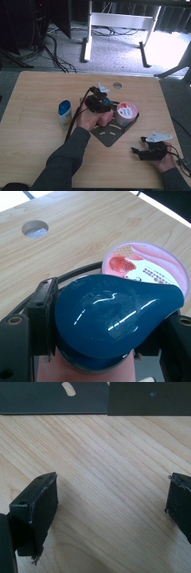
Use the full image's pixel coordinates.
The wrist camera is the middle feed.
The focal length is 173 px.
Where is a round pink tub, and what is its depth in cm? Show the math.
Location: (160, 266)
Edges: (108, 252), (187, 276)
Apparent size = √((187 - 108)² + (276 - 252)²) = 83 px
Real size ≈ 8.9 cm
Distance from the camera = focal length × real size / apparent size = 173 × 8.9 / 83 = 18.6 cm
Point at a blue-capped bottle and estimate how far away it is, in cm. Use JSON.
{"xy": [112, 313], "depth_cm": 7.3}
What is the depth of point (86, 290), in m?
0.080
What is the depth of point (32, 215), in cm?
34.7
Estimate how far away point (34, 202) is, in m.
0.370
